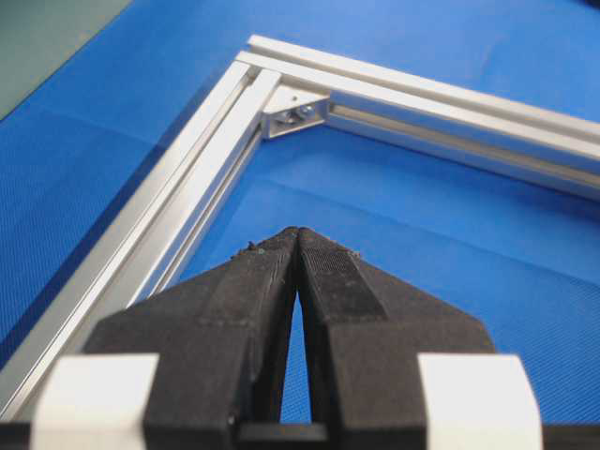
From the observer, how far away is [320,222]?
300 mm

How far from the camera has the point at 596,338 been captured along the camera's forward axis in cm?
26.2

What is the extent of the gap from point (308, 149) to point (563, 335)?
0.160m

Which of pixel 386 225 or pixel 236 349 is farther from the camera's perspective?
pixel 386 225

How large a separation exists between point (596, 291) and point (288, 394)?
0.155 meters

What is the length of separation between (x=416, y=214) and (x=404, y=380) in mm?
245

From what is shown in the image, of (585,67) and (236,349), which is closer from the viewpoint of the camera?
(236,349)

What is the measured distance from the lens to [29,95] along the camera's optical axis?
1.171 feet

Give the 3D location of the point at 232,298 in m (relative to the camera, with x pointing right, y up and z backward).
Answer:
(-0.009, -0.012, -0.092)

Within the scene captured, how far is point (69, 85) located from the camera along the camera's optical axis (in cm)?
36.4

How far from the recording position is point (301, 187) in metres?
0.315

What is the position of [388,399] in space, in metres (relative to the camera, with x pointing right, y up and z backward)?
(0.011, -0.020, -0.066)

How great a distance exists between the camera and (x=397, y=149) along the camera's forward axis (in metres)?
0.339

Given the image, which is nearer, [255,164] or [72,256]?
[72,256]

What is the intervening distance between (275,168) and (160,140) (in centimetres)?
6.8

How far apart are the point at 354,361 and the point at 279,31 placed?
0.376 metres

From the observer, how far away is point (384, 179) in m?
0.323

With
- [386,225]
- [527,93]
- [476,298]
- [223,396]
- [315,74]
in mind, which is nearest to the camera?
[223,396]

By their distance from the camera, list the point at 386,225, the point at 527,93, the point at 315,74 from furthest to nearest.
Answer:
the point at 527,93, the point at 315,74, the point at 386,225

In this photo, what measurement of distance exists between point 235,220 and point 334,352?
0.746 feet

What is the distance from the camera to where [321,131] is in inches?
13.64

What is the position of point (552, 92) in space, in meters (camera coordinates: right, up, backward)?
(0.171, 0.083, -0.385)

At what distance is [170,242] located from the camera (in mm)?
252
